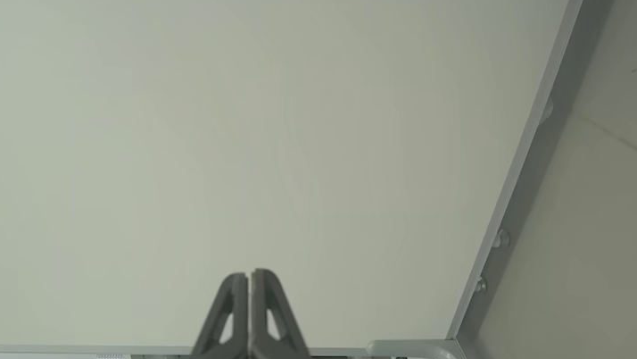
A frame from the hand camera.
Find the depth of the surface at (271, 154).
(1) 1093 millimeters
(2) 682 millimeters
2
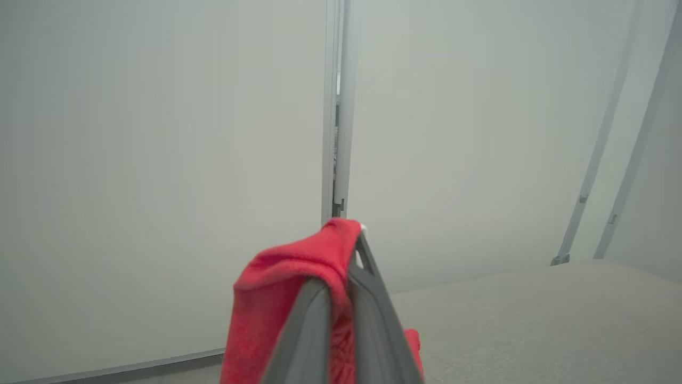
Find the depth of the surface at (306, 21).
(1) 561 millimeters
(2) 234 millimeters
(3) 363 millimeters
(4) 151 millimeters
1
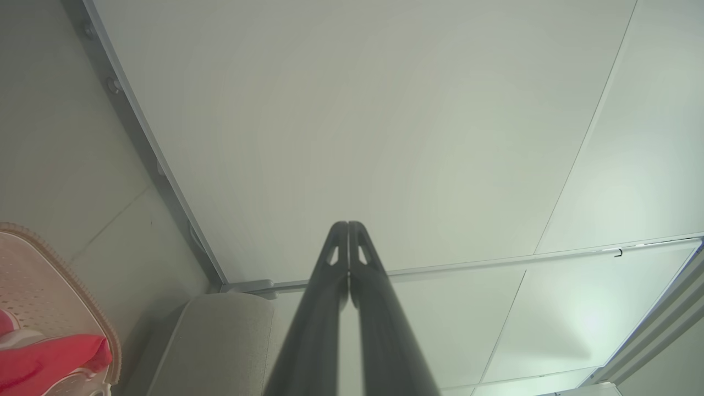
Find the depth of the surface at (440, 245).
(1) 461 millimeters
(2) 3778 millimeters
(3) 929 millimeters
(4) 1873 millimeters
3
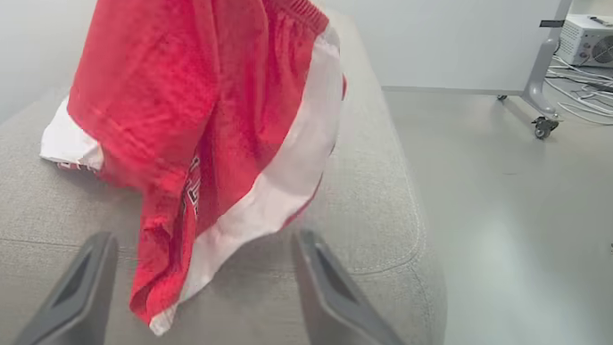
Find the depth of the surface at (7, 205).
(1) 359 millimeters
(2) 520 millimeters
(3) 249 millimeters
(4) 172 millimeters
1
